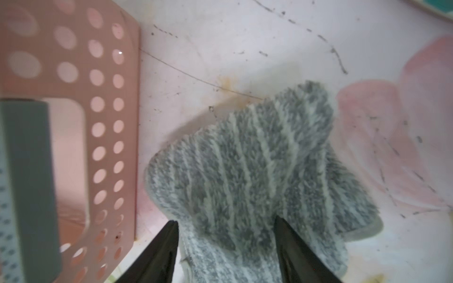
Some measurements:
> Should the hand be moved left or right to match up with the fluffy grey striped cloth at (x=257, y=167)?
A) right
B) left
A
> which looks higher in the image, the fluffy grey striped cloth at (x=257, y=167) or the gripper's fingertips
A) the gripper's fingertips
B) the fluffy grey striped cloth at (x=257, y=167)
B
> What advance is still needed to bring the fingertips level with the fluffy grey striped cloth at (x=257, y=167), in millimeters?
11mm
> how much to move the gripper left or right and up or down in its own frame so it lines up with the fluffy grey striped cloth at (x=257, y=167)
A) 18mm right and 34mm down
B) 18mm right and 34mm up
B
